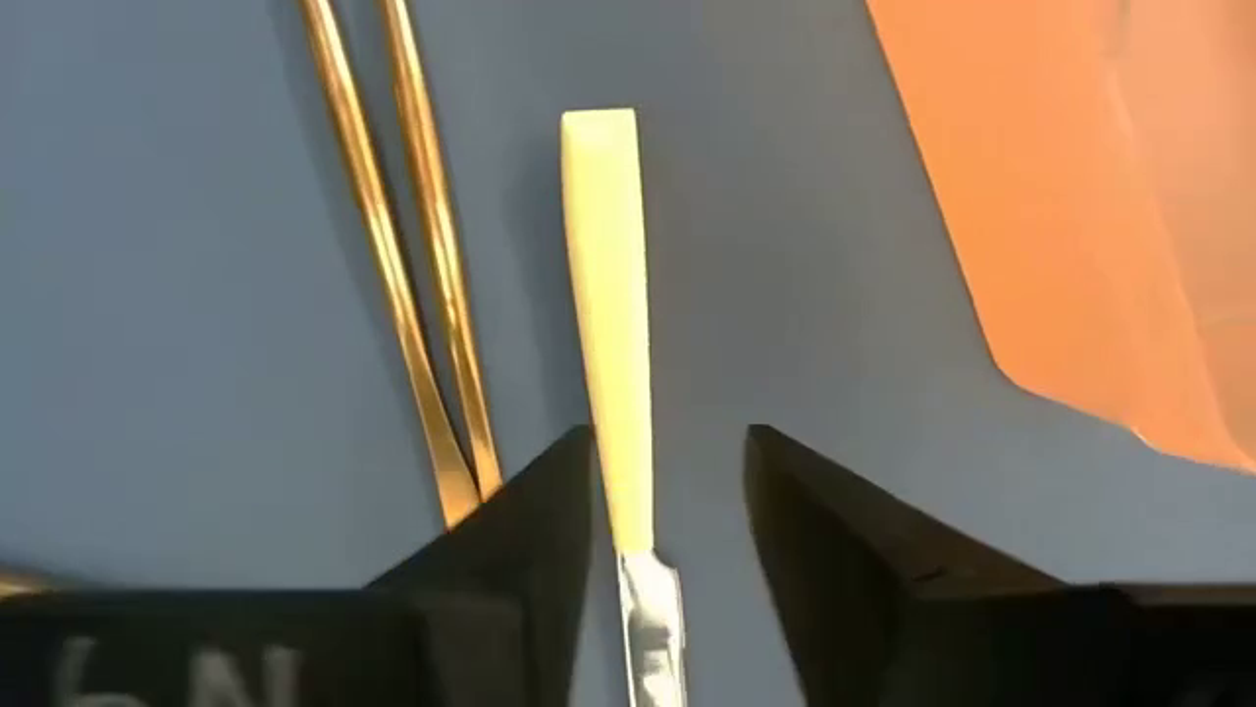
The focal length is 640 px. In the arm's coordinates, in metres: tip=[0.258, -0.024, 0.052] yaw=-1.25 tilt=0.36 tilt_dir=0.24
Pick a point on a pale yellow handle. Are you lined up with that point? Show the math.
Pale yellow handle: pixel (599, 130)
Spot straight below the gripper: (658, 421)
Error right in the picture ≈ -0.016 m
Error up in the picture ≈ 0.070 m
Picture right, in the arm's axes = (cos(yaw), sin(yaw)) = (cos(-1.25), sin(-1.25)) = (0.315, -0.949)
Picture up, in the arm's axes = (-sin(yaw), cos(yaw)) = (0.949, 0.315)
Move = error right × picture right + error up × picture up = -0.016 × (0.315, -0.949) + 0.070 × (0.949, 0.315) = (0.061, 0.037) m
New position = tip + move = (0.258, -0.024) + (0.061, 0.037) = (0.319, 0.013) m
Length of the move = √(0.061² + 0.037²) = 0.071 m
Lined up (within 0.02 m)? 0.071 ≥ 0.02, so no
